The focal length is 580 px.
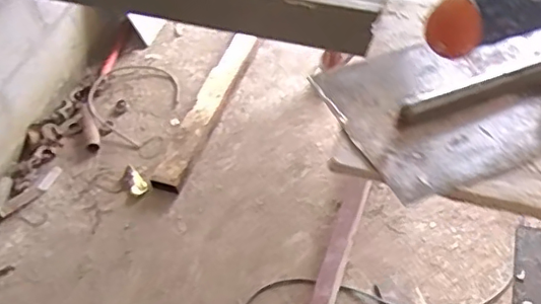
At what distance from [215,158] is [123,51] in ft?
2.44

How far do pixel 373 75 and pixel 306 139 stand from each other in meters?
1.69

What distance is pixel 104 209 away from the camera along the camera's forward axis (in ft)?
6.48

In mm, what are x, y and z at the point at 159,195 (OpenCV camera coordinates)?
(-374, 150, 1986)

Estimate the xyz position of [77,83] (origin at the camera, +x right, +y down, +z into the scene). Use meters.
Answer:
(-0.772, -0.270, 2.394)

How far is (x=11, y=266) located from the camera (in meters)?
1.85

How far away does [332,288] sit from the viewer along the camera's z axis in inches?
61.90

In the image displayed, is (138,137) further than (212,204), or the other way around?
(138,137)

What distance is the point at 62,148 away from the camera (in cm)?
215.2

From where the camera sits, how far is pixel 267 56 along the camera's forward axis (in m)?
2.34

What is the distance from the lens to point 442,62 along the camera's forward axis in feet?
1.31

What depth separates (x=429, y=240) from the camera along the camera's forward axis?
178.4cm

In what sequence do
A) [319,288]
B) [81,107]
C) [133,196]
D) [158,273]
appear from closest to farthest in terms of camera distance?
[319,288] → [158,273] → [133,196] → [81,107]

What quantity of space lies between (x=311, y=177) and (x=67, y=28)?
3.491 feet

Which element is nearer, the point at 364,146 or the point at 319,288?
the point at 364,146

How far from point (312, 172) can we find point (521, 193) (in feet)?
5.47

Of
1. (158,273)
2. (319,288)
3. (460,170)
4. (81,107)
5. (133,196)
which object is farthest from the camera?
(81,107)

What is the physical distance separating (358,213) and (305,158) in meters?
0.33

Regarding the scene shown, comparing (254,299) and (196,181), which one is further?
(196,181)

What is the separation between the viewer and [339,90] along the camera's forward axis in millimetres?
391

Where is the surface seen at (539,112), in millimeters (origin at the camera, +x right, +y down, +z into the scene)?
(179, -26, 378)

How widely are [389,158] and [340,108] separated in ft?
0.17

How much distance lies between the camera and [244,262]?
177.8 cm
